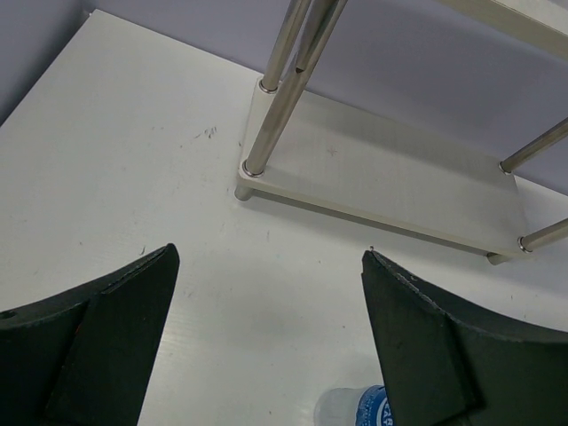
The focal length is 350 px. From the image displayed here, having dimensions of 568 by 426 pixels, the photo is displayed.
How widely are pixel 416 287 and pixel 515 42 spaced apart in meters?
0.59

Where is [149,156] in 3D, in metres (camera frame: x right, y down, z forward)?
(-0.187, -0.083, 0.487)

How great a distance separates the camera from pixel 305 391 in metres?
0.41

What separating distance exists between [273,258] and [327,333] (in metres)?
0.12

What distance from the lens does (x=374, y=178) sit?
518mm

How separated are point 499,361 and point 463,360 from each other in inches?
0.46

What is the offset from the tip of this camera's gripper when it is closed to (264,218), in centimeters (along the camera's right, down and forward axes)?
(-2.0, -1.3, 35.2)

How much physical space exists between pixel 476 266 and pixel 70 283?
606 mm

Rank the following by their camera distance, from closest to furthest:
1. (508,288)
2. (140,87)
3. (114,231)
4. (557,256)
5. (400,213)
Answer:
1. (114,231)
2. (400,213)
3. (140,87)
4. (508,288)
5. (557,256)

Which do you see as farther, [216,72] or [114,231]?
[216,72]

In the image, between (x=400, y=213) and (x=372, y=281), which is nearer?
(x=372, y=281)

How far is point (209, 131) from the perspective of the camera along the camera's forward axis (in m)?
0.54

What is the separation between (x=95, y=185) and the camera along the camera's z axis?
1.457 feet

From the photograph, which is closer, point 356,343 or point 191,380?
point 191,380

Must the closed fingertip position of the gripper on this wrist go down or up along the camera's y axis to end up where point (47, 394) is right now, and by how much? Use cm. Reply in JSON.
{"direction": "down", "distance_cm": 1.8}

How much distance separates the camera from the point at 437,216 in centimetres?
52.5

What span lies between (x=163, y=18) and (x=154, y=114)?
193 millimetres

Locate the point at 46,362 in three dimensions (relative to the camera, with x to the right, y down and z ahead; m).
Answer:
(-0.047, 0.029, 0.068)

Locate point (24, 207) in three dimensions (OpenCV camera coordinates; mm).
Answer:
(-305, -10, 405)

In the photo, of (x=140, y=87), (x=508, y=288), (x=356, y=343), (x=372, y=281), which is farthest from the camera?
(x=508, y=288)

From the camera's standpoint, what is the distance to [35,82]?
0.50 metres

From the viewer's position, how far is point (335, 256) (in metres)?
0.51

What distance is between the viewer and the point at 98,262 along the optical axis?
40.5cm

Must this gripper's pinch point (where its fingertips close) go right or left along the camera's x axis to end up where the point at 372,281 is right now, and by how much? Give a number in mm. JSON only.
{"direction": "right", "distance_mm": 40}

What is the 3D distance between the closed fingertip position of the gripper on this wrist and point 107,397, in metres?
0.08

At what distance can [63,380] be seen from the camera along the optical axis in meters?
0.07
